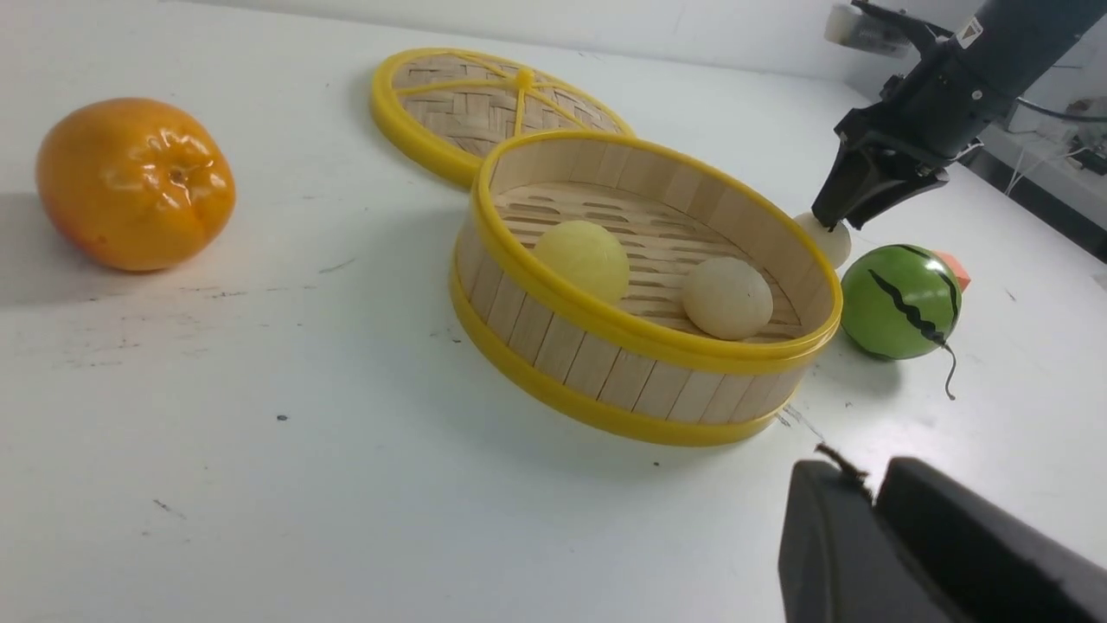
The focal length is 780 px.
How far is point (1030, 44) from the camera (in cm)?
44.0
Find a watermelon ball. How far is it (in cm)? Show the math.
Position in the image: (901, 291)
Endpoints: (901, 244), (901, 358)
Size in pixels = 358 - 244 = 114 px
Physical size ≈ 7.4 cm
Distance = focal length · physical size / size in pixels = 780 · 7.4 / 114 = 50.6 cm
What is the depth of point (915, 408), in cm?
50.4
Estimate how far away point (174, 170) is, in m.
0.351
